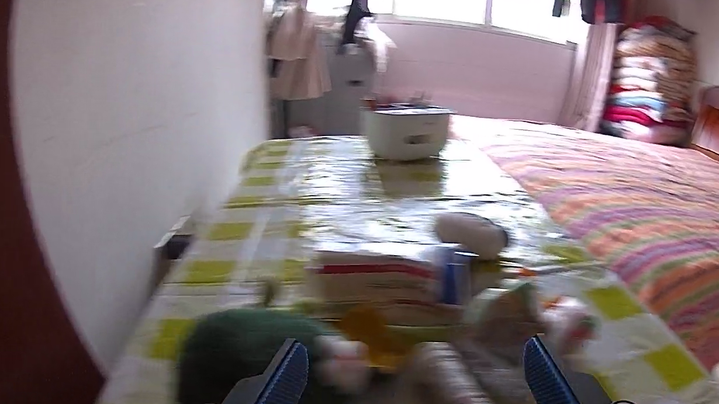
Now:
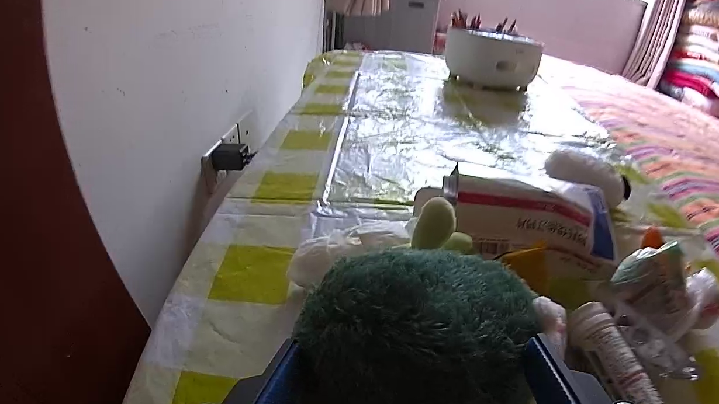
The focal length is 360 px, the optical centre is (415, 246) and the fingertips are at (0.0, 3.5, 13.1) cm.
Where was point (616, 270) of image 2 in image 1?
[464, 313]
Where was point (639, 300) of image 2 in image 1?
[491, 337]
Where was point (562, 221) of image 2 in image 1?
[406, 278]
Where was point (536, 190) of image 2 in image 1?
[382, 256]
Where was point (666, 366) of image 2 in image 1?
[509, 391]
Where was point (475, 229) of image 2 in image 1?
[337, 293]
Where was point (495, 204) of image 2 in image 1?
[351, 272]
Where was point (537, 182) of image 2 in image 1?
[401, 248]
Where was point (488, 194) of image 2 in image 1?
[342, 265]
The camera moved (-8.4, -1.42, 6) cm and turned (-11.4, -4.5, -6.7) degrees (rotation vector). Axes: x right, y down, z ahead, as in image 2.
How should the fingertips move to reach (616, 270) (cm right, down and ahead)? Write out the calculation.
Same point in image 1: (464, 313)
Lens distortion: too large to triangulate
Depth by eye ≈ 23.3 cm
Right of the camera ≈ 14.7 cm
Down from the camera ≈ 1.8 cm
Offset = (right, down, depth) - fingertips = (14.7, 1.8, 23.3) - (0.0, 3.5, 13.1) = (14.7, -1.7, 10.2) cm
Is that point where the fingertips would close? no
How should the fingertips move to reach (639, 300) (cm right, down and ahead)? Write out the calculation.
Same point in image 1: (491, 337)
Lens distortion: too large to triangulate
Depth by eye ≈ 21.5 cm
Right of the camera ≈ 15.8 cm
Down from the camera ≈ 3.8 cm
Offset = (right, down, depth) - fingertips = (15.8, 3.8, 21.5) - (0.0, 3.5, 13.1) = (15.8, 0.3, 8.4) cm
Is that point where the fingertips would close? no
